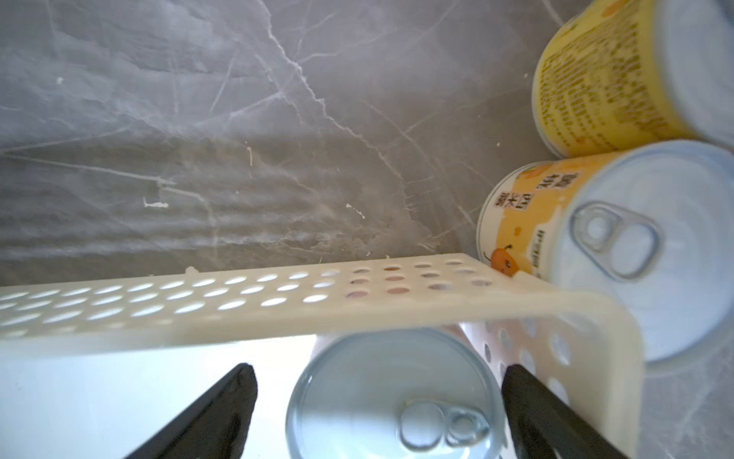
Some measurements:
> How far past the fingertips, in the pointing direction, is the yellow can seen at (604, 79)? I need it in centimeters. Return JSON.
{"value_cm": 4.7}
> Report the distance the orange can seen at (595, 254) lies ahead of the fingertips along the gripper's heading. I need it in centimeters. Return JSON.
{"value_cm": 1.2}
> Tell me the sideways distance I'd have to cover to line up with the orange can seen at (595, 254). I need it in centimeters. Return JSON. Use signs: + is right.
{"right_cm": 7.3}
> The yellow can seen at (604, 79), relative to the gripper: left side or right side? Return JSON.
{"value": "right"}
